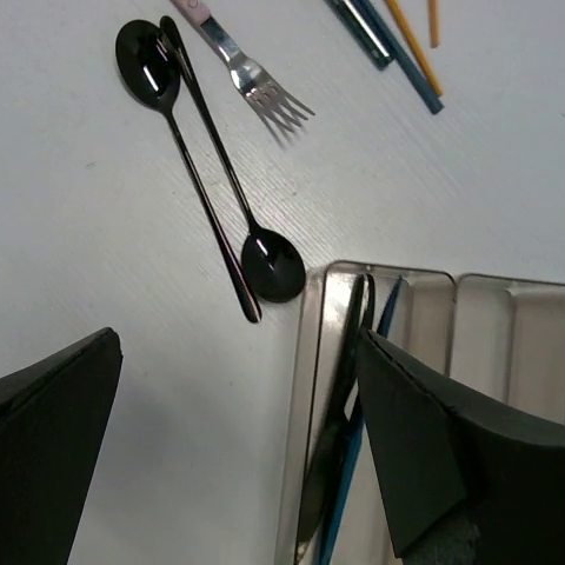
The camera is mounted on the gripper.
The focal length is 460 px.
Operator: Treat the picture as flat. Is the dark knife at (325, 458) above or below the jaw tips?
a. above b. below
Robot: b. below
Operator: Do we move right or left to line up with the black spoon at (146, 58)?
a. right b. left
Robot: b. left
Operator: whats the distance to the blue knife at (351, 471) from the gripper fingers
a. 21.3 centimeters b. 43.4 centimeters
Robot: a. 21.3 centimeters
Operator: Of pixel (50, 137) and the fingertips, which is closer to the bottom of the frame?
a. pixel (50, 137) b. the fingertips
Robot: b. the fingertips
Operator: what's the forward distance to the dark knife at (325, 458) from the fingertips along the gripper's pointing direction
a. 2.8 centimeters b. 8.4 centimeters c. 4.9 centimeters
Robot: a. 2.8 centimeters
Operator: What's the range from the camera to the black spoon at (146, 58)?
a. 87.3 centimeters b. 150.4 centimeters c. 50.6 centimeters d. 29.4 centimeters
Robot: d. 29.4 centimeters
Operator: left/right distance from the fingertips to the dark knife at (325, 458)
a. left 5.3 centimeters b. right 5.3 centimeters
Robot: b. right 5.3 centimeters
